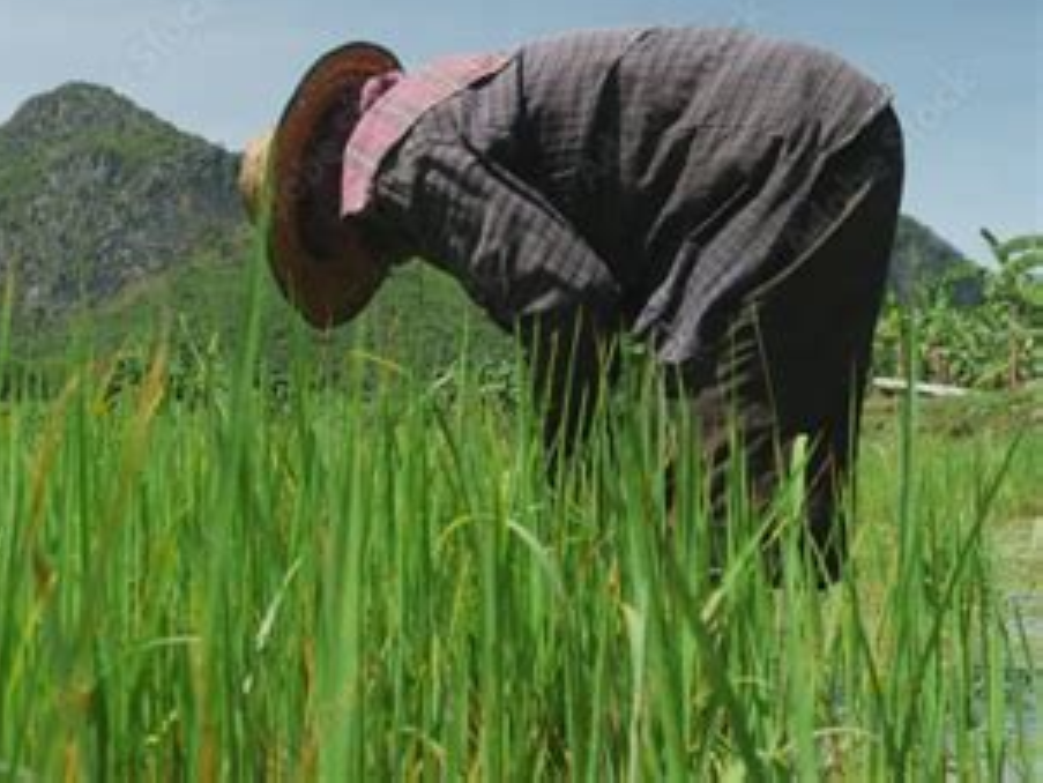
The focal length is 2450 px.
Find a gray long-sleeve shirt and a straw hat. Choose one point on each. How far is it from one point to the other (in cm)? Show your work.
Gray long-sleeve shirt: at (628, 174), depth ≈ 337.7 cm
Straw hat: at (313, 188), depth ≈ 361.6 cm
Offset across the image ≈ 42.6 cm
Depth offset = 361.6 − 337.7 = 23.9 cm
Distance = √(offset across the image² + depth offset²) = √(42.6² + 23.9²) = 48.8 cm
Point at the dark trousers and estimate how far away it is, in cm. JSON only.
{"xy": [770, 348], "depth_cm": 328.3}
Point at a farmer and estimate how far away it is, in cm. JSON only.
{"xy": [615, 223], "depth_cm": 343.0}
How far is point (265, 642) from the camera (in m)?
2.204
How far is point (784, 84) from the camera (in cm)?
329.7
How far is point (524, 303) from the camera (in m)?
3.253
